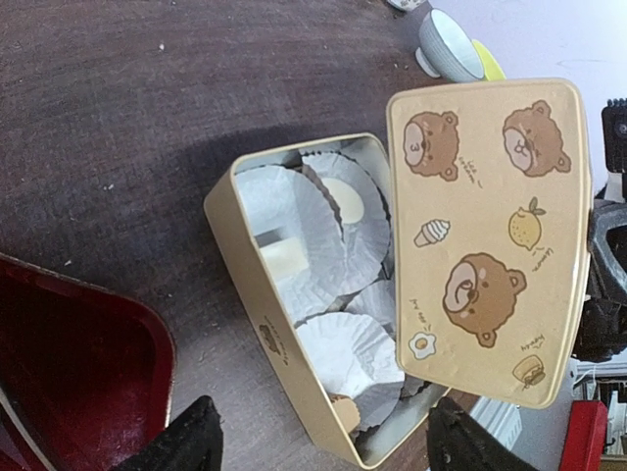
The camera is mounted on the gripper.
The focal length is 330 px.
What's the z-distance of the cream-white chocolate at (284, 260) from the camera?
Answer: That's 19.2 cm.
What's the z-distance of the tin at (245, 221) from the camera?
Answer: That's 15.1 cm.
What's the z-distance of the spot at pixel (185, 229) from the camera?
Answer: That's 18.1 cm.
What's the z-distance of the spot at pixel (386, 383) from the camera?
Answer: That's 23.3 cm.
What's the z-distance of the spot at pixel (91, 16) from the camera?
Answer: That's 15.8 cm.
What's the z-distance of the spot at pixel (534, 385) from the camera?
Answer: That's 15.3 cm.
